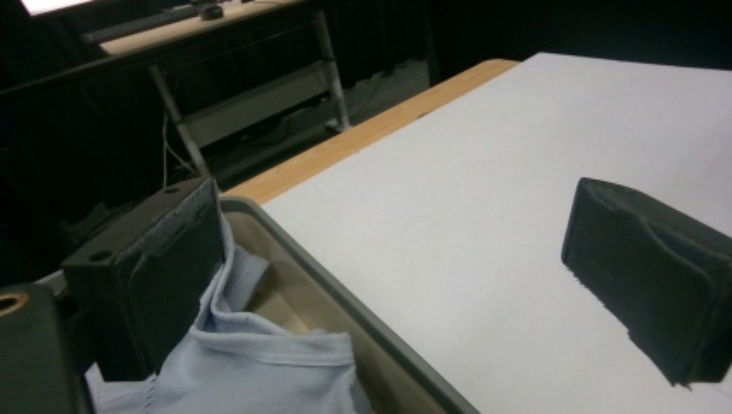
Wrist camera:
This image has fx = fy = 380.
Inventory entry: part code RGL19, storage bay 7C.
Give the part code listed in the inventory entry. RGL19
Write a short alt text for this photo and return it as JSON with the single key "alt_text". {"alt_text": "Dark gripper jaws above a table, with light blue fabric in a tray beside a large white sheet."}
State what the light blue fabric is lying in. a tray
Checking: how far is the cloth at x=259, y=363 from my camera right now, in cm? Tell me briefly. Roughly 18.0 cm from the viewpoint.
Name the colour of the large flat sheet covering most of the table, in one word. white
